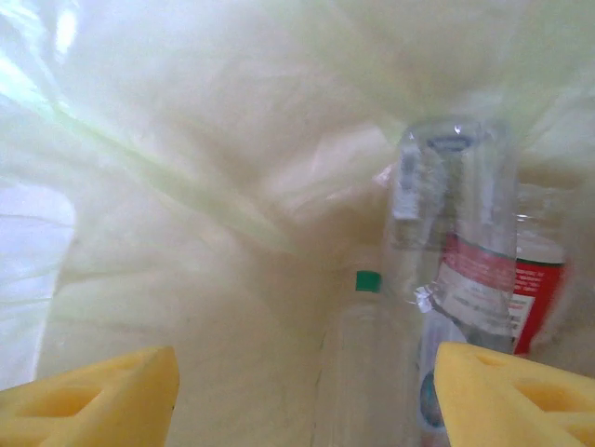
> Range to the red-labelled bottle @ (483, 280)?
0.185 meters
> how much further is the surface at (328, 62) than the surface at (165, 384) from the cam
0.036 meters
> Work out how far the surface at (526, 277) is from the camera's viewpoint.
0.184 meters
